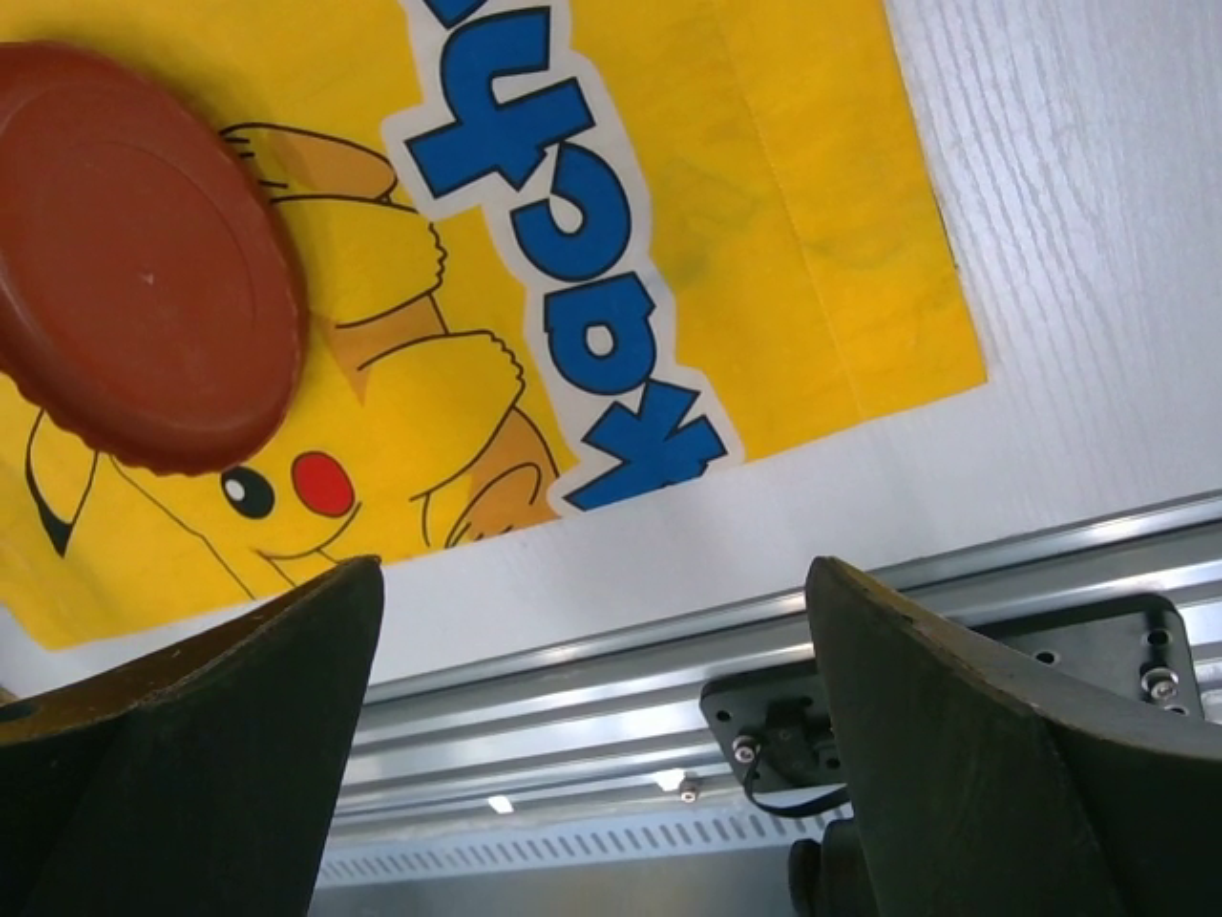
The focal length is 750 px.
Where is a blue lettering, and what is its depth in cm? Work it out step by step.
Position in the image: (659, 453)
Opposite edges: (612, 406), (654, 490)
Apparent size = sqrt((654 - 612)**2 + (490 - 406)**2) = 94 px
Actual size ~ 4.0 cm
Distance from the camera = focal length * actual size / apparent size = 750 * 4.0 / 94 = 31.9 cm
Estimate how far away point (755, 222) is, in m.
0.255
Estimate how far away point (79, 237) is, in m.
0.314
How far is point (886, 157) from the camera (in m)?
0.237
